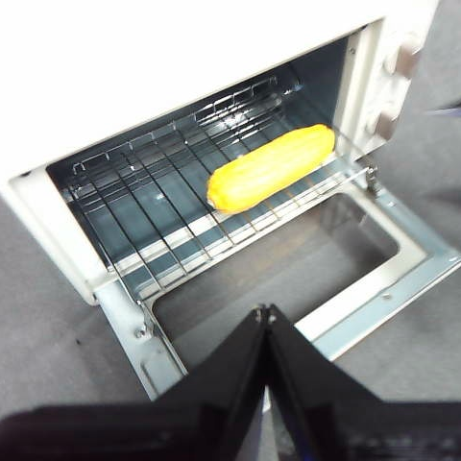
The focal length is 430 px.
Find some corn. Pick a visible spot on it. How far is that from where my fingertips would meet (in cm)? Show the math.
Where the fingertips would meet: pixel (268, 335), depth ≈ 12.3 cm
Corn: pixel (242, 182), depth ≈ 36.4 cm
Forward = object depth - fingertip depth = 36.4 - 12.3 = 24.1 cm
Right of the fingertips ≈ -2.0 cm
Down from the fingertips ≈ -7.0 cm
Straight-line distance = sqrt(forward^2 + right^2 + down^2) = sqrt(24.1^2 + (-2.0)^2 + (-7.0)^2) = 25.2 cm
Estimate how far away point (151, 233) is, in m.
0.406
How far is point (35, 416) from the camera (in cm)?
5.6
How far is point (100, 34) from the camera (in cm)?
24.6
